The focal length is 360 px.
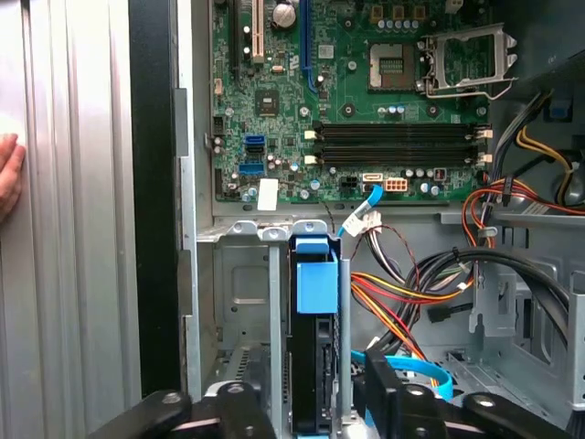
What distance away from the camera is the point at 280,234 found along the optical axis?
18.3cm

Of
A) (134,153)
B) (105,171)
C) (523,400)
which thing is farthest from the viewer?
(105,171)

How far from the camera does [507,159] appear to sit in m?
0.331

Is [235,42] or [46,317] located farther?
[46,317]

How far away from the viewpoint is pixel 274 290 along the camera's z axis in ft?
0.619

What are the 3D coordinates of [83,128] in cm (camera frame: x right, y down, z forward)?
(-19.6, -9.0, 33.6)

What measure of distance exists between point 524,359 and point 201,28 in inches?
14.51

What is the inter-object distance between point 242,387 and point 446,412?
0.203 ft

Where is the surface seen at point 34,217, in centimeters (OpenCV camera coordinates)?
(-24.6, -0.7, 34.1)

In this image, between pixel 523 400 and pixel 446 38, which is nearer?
pixel 523 400

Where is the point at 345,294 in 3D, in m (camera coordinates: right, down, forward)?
(0.028, 0.037, 0.195)

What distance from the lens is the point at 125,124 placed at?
33.6 cm

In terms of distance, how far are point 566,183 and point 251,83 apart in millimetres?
273

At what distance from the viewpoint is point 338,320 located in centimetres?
19.7

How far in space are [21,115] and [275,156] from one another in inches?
9.60

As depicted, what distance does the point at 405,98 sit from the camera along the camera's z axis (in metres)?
0.318

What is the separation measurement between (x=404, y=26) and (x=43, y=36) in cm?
33.0

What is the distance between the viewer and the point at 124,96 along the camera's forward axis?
0.335 meters

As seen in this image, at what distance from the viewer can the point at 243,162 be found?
0.319 meters

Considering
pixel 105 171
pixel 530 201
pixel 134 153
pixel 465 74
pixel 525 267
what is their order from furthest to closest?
pixel 105 171, pixel 465 74, pixel 530 201, pixel 525 267, pixel 134 153

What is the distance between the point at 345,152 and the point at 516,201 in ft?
0.477

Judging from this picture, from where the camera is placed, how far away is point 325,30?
12.42 inches

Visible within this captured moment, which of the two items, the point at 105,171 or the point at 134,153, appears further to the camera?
the point at 105,171
